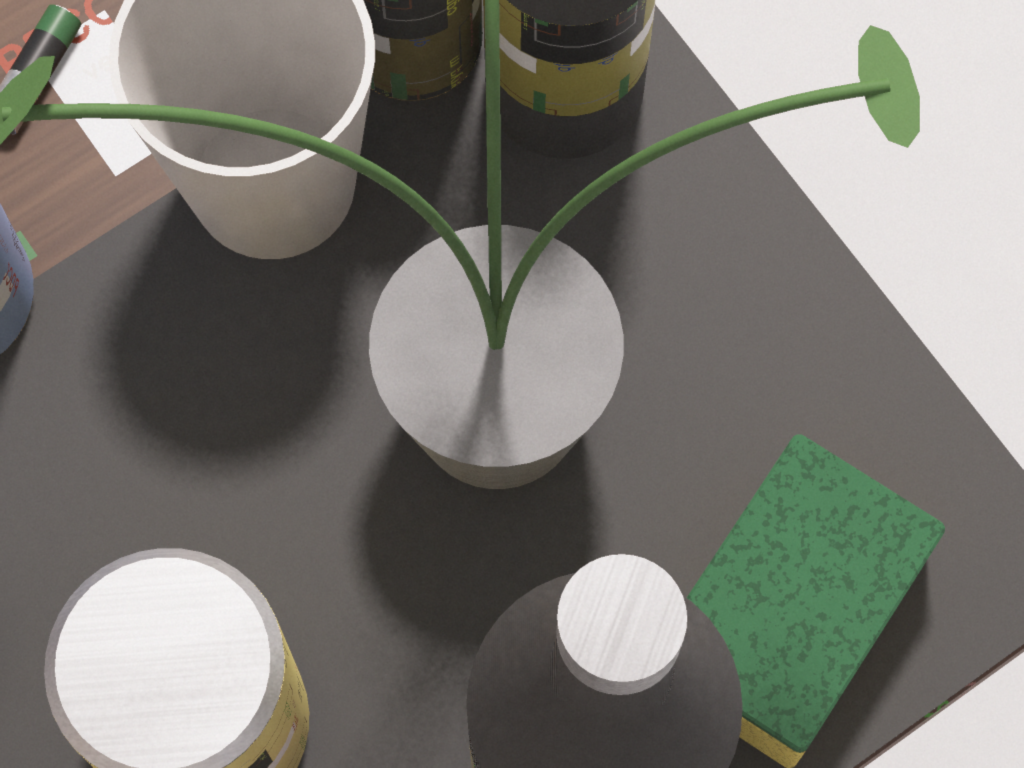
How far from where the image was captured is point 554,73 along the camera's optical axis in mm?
871

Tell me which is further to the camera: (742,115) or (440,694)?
(440,694)

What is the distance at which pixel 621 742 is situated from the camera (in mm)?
646

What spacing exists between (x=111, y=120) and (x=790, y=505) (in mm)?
296

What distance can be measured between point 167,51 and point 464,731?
0.26 meters

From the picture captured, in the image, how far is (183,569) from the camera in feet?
2.57

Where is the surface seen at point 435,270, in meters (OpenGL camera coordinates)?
(-0.026, 0.038, -0.849)

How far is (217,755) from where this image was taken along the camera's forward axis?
767 millimetres

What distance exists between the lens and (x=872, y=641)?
0.85 m

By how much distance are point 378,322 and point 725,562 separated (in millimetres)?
143

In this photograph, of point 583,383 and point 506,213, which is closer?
point 583,383

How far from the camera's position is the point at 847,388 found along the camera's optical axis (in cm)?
91.7

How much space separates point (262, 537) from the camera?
900mm

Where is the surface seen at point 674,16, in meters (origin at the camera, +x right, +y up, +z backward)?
(0.111, 0.251, -1.725)

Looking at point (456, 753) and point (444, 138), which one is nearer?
point (456, 753)

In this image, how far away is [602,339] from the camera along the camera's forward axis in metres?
0.84

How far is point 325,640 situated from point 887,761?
76.2cm

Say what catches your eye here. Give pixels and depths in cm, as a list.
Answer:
- bottle [604, 677]: 58.1 cm
- sponge [809, 589]: 85.3 cm
